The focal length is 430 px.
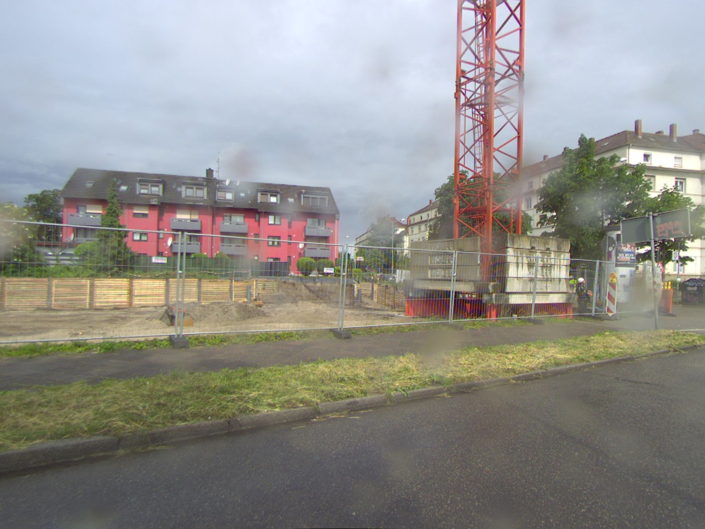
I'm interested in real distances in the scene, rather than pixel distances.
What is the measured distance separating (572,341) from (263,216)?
51.6m

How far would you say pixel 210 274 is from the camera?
43599 mm

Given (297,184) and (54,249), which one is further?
(297,184)

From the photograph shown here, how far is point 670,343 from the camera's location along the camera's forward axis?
9670 millimetres

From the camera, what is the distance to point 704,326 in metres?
13.0

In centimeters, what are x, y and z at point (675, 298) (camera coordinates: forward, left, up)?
(3100, -2270, -229)

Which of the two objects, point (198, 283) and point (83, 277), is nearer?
point (83, 277)

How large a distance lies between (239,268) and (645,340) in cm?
4022

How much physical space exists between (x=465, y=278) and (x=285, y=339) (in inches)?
372

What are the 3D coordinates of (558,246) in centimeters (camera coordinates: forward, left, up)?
(1760, -828, 70)

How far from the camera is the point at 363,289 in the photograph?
5286 centimetres

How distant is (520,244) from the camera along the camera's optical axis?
53.4 feet

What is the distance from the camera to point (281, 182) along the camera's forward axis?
210 feet

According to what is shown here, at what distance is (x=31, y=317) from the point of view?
26.9 metres

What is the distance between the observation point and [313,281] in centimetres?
4923

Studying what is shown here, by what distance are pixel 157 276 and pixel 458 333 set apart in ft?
117

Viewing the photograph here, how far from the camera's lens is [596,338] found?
979 centimetres

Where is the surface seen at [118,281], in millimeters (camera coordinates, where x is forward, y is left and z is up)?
(37690, 20570, -1444)

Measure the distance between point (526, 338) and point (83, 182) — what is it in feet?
190

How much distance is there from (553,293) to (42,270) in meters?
38.7

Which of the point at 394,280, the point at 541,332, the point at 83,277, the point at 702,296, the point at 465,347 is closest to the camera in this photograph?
the point at 465,347

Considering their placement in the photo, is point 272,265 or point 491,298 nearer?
point 491,298

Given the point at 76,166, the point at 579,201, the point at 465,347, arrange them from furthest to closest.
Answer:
the point at 76,166 > the point at 579,201 > the point at 465,347
